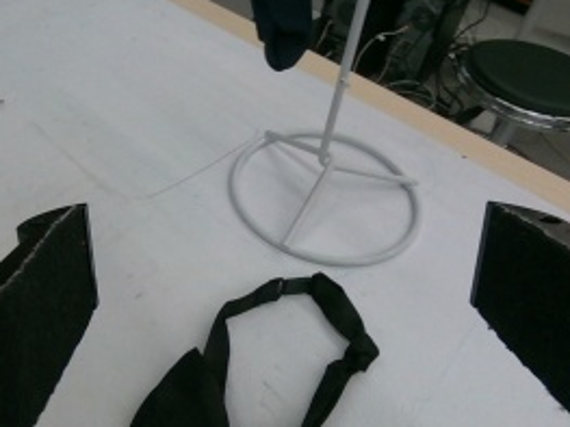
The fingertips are 6 in off the table.
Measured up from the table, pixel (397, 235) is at 0 in.
